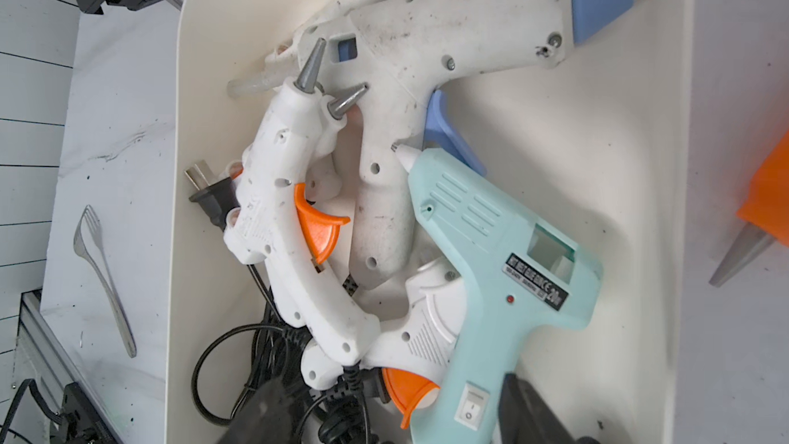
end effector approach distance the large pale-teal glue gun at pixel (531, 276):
7.1 centimeters.
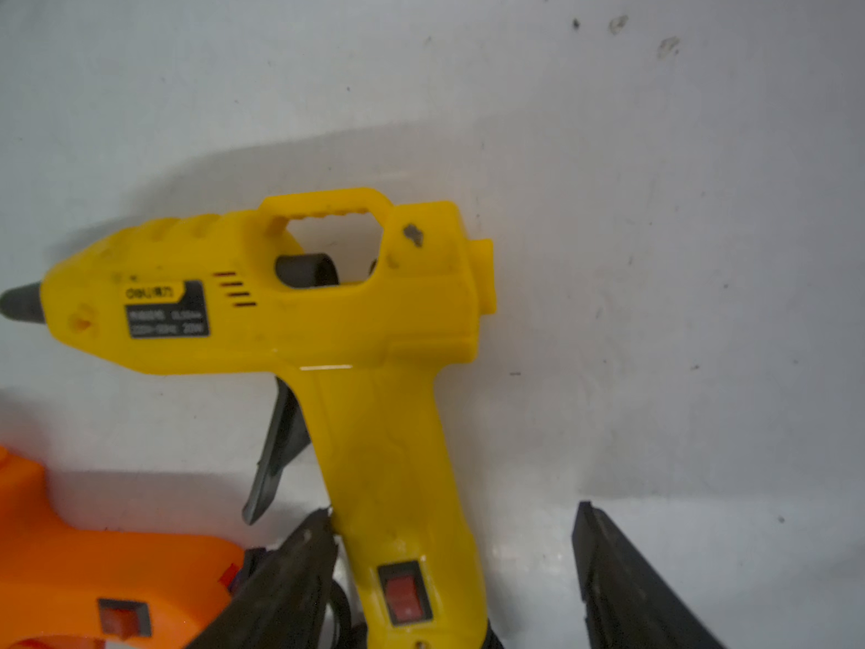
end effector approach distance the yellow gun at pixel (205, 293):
0.8 centimeters.
